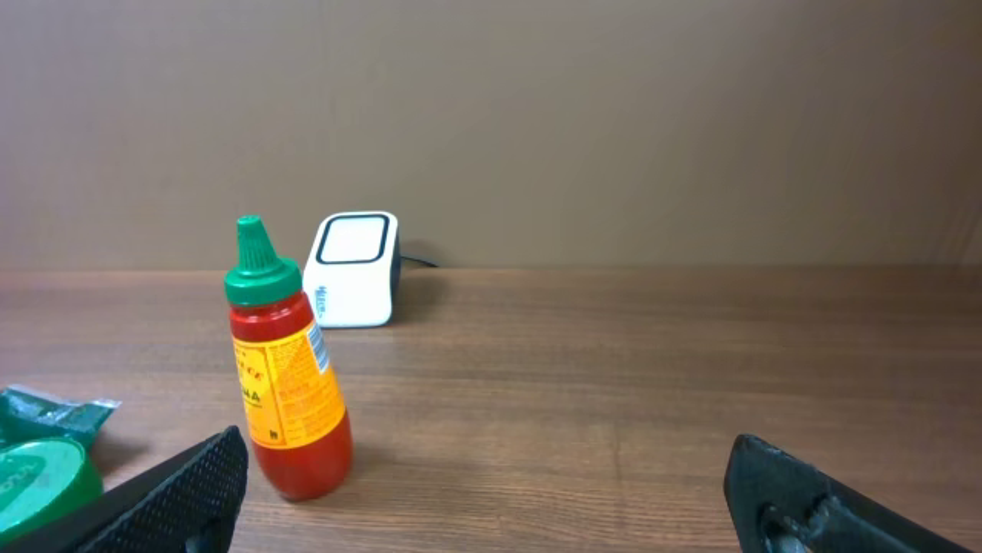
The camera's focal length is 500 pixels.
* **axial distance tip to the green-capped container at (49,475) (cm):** 10.3
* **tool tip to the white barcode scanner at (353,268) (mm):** 435
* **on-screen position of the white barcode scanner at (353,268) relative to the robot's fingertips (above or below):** above
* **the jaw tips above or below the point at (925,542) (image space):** above
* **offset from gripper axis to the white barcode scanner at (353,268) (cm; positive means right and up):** (-13.8, -13.3)
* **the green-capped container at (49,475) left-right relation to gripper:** left
